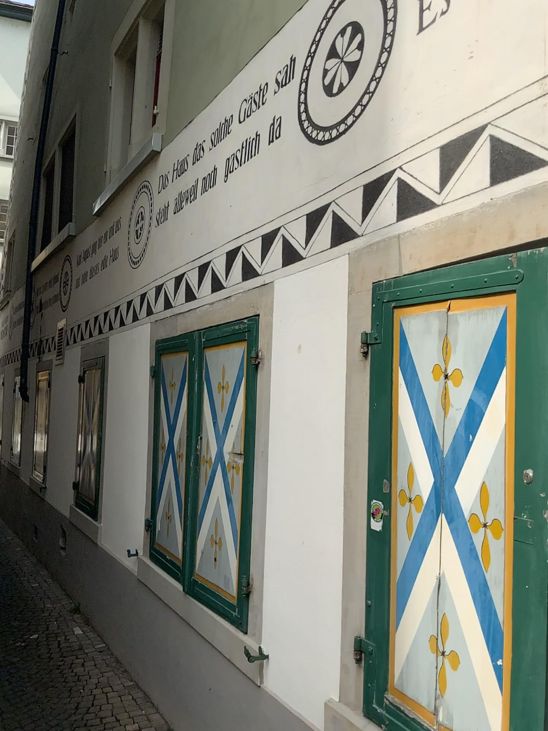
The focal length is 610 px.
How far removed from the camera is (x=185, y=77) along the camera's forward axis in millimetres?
4504

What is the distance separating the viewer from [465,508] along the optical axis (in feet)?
5.80

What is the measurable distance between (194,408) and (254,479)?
770 mm

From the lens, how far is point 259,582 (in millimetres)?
2781

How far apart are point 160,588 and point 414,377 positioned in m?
2.62

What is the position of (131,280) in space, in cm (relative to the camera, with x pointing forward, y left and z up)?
(490, 114, 63)

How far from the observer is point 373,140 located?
7.46 ft

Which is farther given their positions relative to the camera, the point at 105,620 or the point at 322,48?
the point at 105,620

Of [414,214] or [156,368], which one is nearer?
[414,214]

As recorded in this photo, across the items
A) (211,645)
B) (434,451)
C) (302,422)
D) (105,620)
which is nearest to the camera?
(434,451)

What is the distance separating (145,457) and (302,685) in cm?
221

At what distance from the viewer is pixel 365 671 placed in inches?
82.0

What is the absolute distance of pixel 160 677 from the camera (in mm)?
3809

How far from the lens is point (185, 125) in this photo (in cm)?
425

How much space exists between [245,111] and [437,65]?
1.57 metres

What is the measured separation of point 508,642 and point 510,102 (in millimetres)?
1474

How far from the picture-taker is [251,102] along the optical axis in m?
3.32

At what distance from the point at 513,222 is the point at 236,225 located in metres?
1.77

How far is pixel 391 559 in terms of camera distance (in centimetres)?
204

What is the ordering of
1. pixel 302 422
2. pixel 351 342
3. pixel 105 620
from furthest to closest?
pixel 105 620 > pixel 302 422 > pixel 351 342

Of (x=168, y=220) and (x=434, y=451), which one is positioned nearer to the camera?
(x=434, y=451)

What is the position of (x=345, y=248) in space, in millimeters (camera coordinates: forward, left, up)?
(2373, -283, 426)

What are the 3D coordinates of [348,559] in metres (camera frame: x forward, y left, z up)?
(2.19, -0.27, -0.73)
